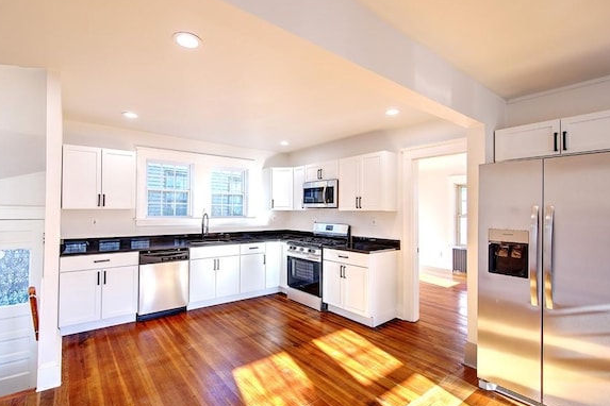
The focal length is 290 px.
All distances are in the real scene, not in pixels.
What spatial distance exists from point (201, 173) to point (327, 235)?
2.31m

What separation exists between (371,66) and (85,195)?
12.0ft

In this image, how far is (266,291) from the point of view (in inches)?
192

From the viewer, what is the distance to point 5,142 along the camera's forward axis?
9.39 ft

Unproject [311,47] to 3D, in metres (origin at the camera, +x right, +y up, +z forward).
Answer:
(0.03, 0.73, 1.37)

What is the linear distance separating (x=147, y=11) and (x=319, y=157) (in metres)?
3.75

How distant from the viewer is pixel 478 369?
2392 millimetres

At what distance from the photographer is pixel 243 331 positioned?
3.39m

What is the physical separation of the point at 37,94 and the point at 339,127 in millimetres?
3202

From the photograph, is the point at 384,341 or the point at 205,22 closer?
the point at 205,22

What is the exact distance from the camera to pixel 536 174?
2162 millimetres

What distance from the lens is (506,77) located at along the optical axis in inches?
97.2

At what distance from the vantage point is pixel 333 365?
2.69 meters

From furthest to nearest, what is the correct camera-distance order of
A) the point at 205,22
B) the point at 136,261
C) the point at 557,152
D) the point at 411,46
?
the point at 136,261, the point at 557,152, the point at 411,46, the point at 205,22

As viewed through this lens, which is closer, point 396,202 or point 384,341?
point 384,341

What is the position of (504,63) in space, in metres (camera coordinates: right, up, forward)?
(1.48, 1.04, 2.24)

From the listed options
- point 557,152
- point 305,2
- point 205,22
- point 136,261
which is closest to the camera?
point 305,2

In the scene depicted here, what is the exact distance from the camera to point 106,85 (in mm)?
2508

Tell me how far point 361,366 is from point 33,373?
452cm

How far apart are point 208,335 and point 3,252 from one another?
3.01m

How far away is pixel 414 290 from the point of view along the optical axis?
388cm

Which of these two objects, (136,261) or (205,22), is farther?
(136,261)

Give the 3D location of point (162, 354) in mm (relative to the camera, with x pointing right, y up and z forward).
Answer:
(-1416, -1501, 2793)
